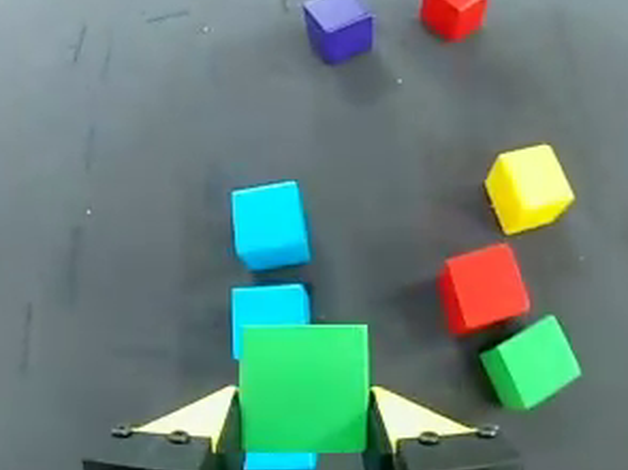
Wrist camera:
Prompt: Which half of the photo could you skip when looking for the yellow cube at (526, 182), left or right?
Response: left

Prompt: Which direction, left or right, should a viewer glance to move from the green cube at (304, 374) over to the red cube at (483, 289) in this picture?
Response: right

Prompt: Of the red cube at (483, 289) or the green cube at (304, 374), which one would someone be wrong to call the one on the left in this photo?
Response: the red cube

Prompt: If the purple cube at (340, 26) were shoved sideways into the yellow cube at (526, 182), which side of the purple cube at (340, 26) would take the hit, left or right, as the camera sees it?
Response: right

